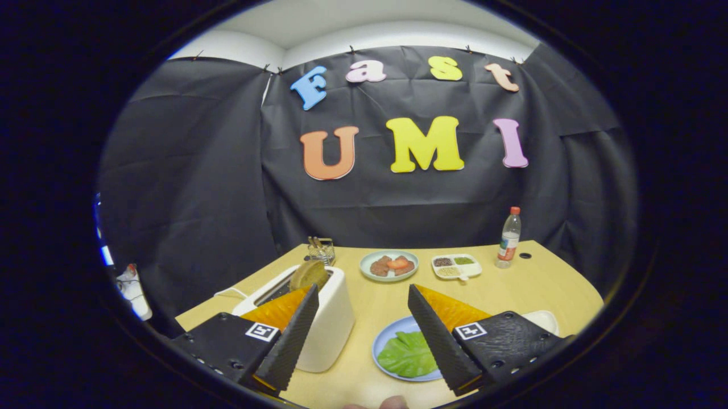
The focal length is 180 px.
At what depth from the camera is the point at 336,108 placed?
2.833ft

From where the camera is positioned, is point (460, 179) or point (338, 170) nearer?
point (460, 179)

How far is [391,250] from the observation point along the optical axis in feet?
2.312

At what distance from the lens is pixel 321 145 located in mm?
909

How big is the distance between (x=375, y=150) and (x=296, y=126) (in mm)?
505

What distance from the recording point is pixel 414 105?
77.6 centimetres

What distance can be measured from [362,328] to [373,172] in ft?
2.501

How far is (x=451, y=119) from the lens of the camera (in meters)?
0.748

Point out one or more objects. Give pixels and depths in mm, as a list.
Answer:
- counter (512,289): 348 mm
- brown bread slice (310,274): 240 mm
- small divided dish (456,266): 547 mm
- blue plate (392,335): 281 mm
- bottle (509,237): 450 mm

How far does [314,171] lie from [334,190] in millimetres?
169

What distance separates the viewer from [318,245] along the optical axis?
0.612 m

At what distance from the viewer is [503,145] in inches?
26.95

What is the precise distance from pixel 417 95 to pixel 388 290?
1013 mm

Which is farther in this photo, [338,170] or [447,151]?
[338,170]

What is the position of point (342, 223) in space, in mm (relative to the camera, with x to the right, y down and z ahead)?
(-139, 92, 950)

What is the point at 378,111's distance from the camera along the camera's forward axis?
0.823 m

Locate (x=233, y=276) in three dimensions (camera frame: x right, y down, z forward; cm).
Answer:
(-72.8, 41.9, 70.4)
